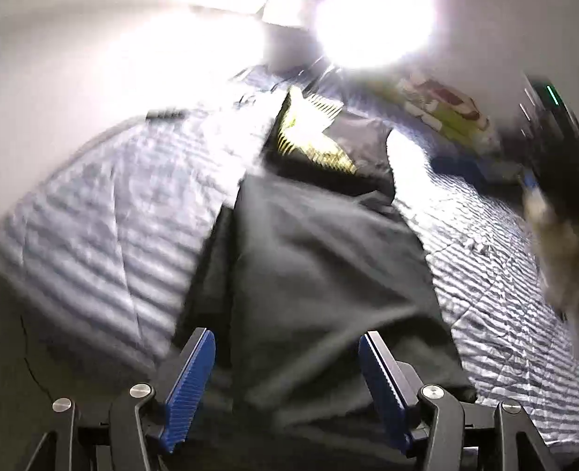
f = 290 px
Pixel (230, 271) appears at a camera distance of 24.4cm.
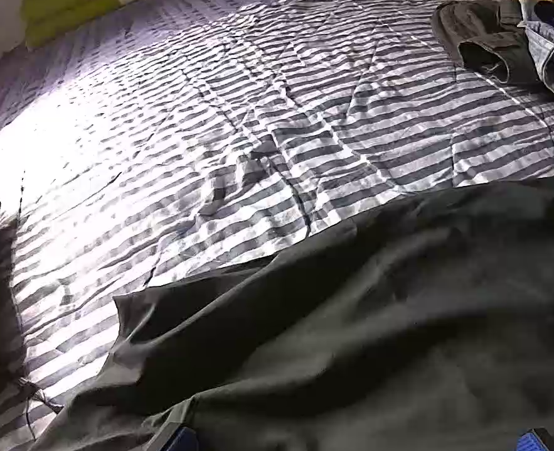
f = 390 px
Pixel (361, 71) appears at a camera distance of 43.6cm.
